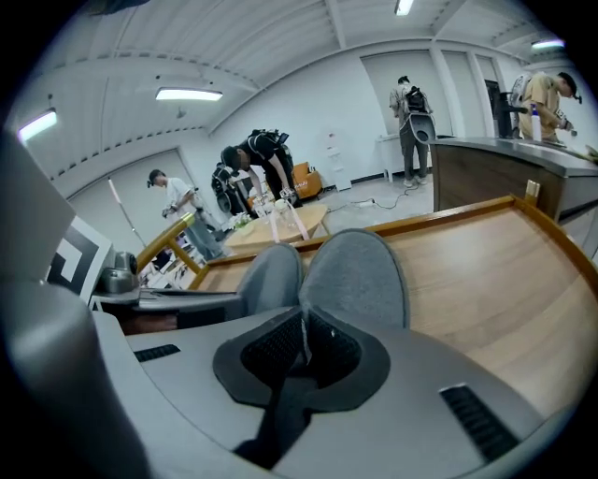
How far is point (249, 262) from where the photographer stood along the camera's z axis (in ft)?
0.855

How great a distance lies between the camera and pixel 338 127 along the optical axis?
2.277 meters

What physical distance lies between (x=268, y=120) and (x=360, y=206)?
2696 mm

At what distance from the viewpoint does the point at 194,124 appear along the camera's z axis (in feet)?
7.649

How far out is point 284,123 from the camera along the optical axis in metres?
2.460

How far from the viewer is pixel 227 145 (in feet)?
9.816

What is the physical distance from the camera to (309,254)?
210 mm

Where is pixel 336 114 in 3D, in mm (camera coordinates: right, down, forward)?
(576, -2339, 2135)

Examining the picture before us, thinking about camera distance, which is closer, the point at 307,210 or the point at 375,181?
the point at 307,210

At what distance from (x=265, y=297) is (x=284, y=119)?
11.262ft

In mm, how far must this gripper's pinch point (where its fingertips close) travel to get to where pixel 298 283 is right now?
45

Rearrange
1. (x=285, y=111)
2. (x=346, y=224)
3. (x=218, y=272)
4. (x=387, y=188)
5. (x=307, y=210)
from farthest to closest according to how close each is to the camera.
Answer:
(x=285, y=111), (x=387, y=188), (x=346, y=224), (x=307, y=210), (x=218, y=272)

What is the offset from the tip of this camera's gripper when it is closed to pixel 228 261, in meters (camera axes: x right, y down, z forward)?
(-0.163, -0.003, 0.177)

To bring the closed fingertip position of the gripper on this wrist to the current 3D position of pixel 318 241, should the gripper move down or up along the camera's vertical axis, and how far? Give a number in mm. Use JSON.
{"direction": "up", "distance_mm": 48}

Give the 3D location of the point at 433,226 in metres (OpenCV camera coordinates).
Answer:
(0.169, -0.016, 0.151)

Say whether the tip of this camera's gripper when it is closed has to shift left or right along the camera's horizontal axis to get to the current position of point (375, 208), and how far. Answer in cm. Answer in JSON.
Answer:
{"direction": "right", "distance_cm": 87.6}

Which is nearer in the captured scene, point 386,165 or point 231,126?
point 386,165

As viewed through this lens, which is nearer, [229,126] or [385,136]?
[385,136]

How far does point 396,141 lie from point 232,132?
141.27 inches

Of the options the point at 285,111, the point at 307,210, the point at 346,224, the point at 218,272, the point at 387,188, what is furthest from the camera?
the point at 285,111

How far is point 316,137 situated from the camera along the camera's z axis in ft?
8.200

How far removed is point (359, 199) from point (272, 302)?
7.227 feet

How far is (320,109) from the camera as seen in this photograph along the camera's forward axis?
2151 mm

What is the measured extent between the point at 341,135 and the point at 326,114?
19.59 inches

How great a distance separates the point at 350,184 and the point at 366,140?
0.924 meters

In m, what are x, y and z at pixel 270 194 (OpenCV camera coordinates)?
(-0.826, -1.030, 3.135)

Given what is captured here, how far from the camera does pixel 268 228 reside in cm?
105.7
